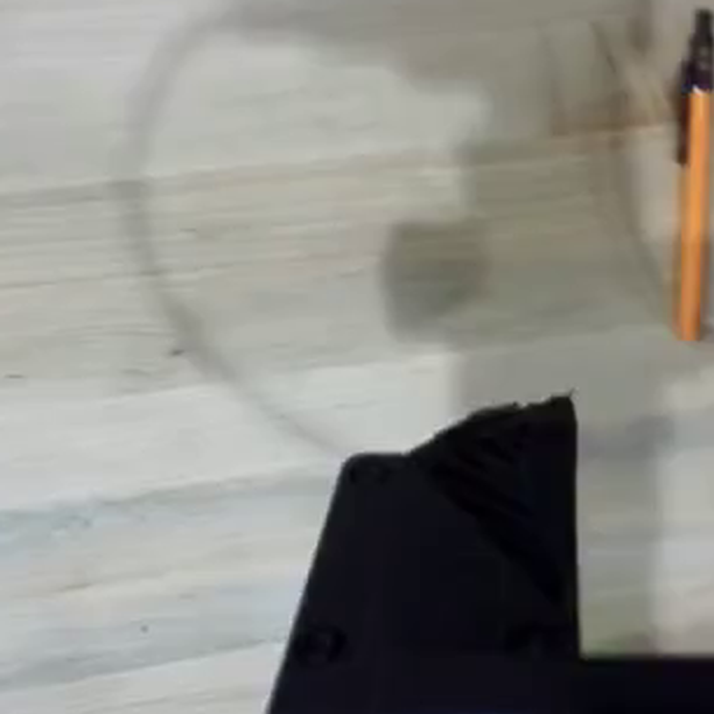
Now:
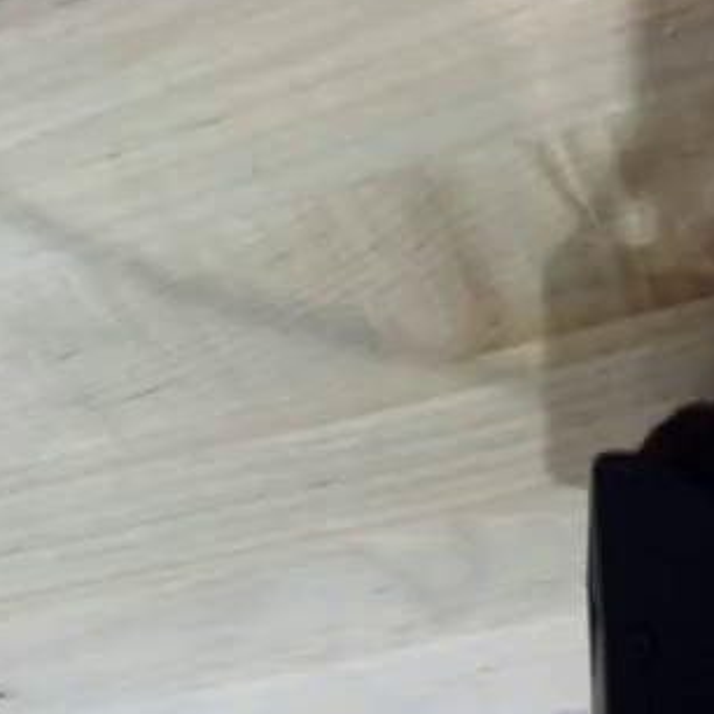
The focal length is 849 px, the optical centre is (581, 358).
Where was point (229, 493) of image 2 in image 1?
[384, 203]
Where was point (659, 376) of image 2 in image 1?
[633, 165]
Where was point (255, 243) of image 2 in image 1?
[451, 47]
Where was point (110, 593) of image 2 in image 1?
[283, 269]
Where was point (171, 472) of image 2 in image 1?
[356, 181]
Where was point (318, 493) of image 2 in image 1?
[435, 212]
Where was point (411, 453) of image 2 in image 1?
[494, 193]
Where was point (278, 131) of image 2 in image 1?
out of view
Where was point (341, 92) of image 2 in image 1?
out of view
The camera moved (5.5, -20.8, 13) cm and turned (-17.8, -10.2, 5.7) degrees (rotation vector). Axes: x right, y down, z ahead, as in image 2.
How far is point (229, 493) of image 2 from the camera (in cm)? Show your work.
Same point in image 1: (384, 203)
Lens distortion: small
Without the rotation = (384, 203) rotated by (17.8, 10.2, -5.7) degrees = (497, -72)
Disparity in y = -72 - 493 = -565 px
Pixels from centre = -72 - 358 = -430 px
Depth = (focal length * move down - pixels from centre * move ahead) / disparity = (849 * (-20.8) - (-430) * 13) / (-565) = (-17659.2 - (-5590)) / (-565) = -12069.2 / (-565) = 21.4 cm
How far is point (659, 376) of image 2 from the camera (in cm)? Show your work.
Same point in image 1: (633, 165)
Lens distortion: small
Without the rotation = (633, 165) rotated by (17.8, 10.2, -5.7) degrees = (769, -168)
Disparity in y = -168 - 376 = -544 px
Pixels from centre = -168 - 358 = -526 px
Depth = (focal length * move down - pixels from centre * move ahead) / disparity = (849 * (-20.8) - (-526) * 13) / (-544) = (-17659.2 - (-6838)) / (-544) = -10821.2 / (-544) = 19.9 cm
